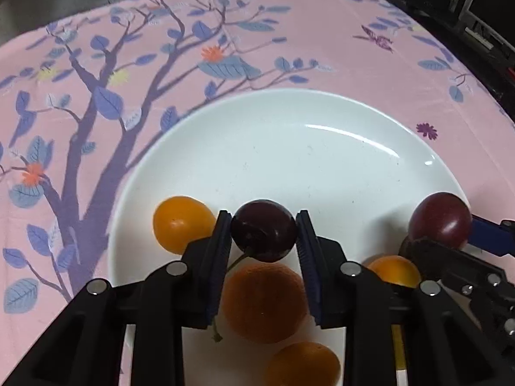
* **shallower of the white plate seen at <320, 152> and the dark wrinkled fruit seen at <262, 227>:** dark wrinkled fruit
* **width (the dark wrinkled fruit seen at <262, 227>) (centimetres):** 3
